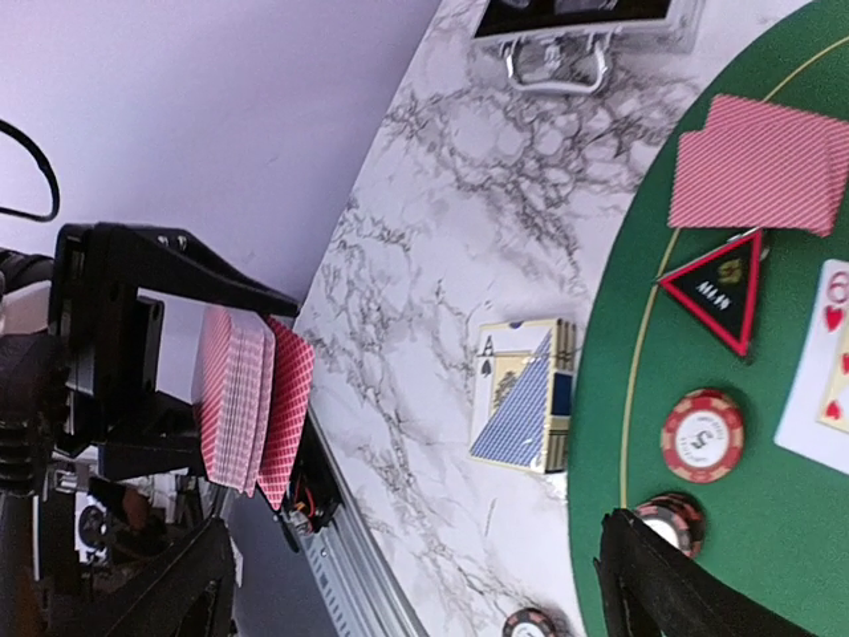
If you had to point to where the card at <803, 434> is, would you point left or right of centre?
Right.

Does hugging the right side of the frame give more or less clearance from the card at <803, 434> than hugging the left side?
Less.

